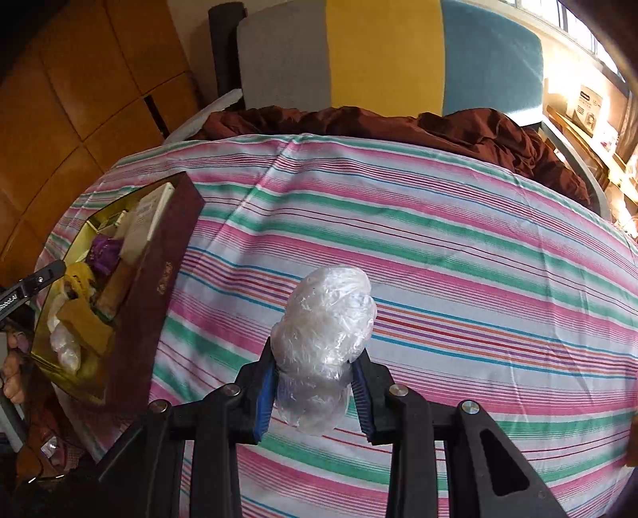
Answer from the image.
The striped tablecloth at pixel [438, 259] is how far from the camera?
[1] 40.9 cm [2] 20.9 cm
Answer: [2]
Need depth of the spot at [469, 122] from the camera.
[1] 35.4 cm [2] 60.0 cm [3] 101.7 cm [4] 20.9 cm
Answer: [1]
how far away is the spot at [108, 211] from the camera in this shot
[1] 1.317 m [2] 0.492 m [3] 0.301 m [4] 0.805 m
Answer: [3]
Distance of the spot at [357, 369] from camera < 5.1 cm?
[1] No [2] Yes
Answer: [1]
